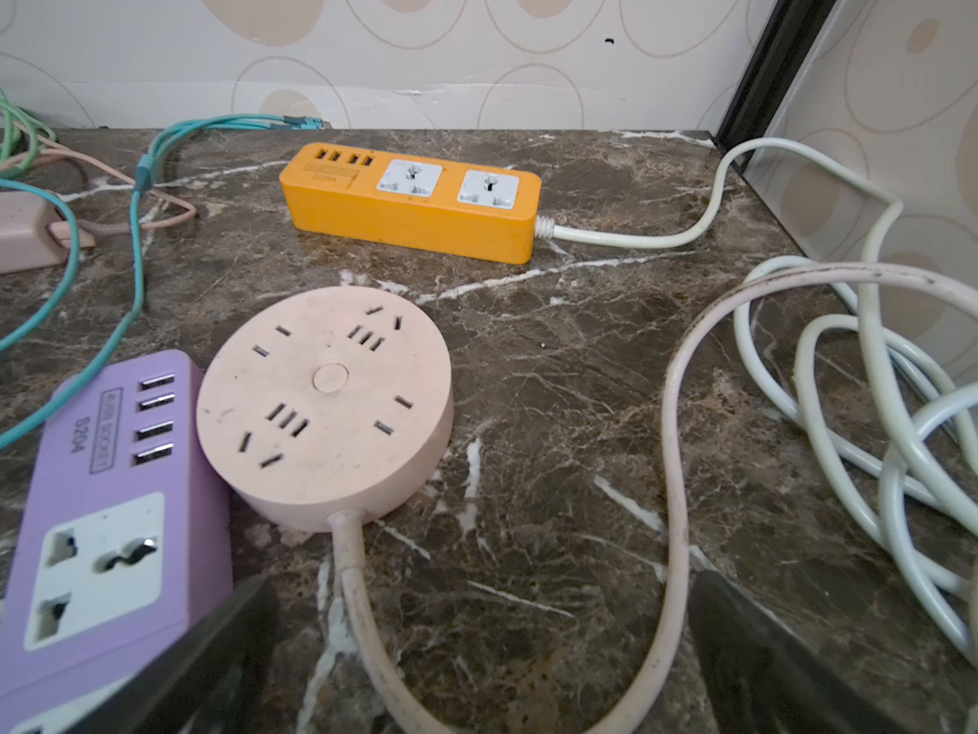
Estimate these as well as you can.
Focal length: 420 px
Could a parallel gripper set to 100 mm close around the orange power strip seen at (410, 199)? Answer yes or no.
yes
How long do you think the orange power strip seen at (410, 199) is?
Probably 156 mm.
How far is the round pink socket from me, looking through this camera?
That's 168 mm.
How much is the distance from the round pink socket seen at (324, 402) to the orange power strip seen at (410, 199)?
Approximately 134 mm.
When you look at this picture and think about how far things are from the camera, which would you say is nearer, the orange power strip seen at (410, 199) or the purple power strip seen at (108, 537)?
I'd say the purple power strip.
